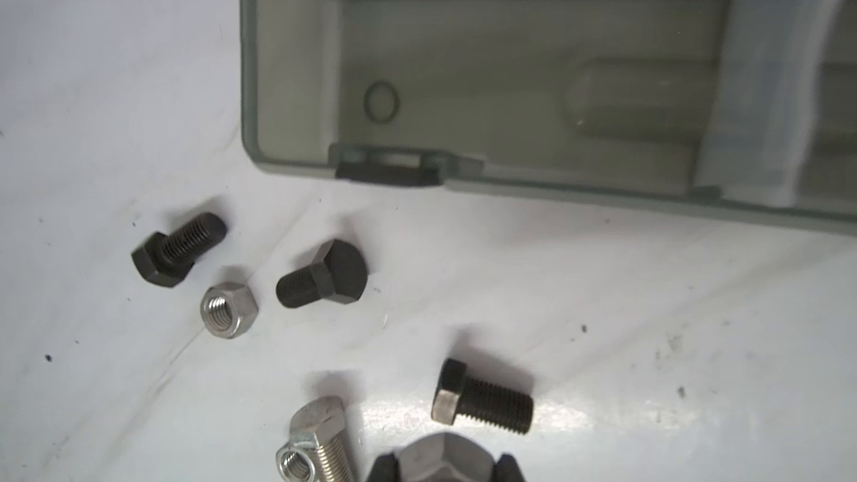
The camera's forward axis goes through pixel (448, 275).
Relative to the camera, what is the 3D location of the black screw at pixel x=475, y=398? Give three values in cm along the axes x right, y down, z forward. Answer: (1.3, 5.0, 15.1)
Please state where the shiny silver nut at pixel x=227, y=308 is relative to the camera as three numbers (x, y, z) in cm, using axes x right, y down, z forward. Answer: (-10.9, 2.2, 19.5)
